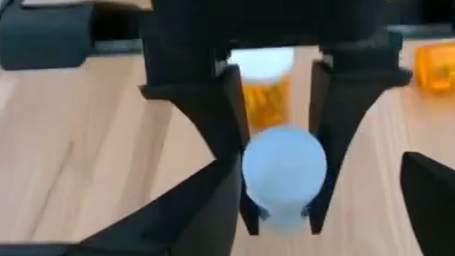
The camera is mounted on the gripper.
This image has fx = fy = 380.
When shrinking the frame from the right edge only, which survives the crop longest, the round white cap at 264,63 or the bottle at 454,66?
the round white cap

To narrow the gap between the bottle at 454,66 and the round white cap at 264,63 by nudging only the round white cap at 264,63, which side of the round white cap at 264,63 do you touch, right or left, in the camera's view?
left

